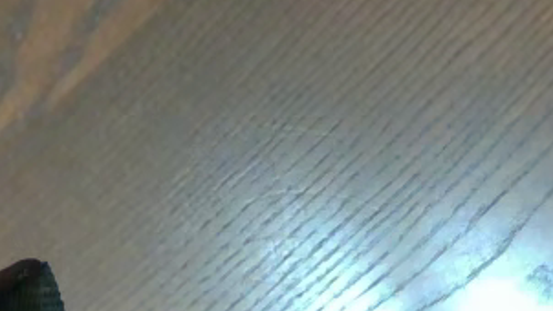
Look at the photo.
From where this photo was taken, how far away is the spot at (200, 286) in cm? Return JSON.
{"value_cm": 25.5}
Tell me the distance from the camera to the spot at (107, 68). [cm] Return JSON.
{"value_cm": 22.7}
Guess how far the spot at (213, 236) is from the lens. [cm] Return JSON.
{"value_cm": 24.7}
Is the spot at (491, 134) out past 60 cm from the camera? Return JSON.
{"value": false}
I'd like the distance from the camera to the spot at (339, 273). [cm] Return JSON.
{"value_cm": 25.0}
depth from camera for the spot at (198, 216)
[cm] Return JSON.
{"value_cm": 24.5}
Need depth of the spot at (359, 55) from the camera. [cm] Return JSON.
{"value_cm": 22.0}
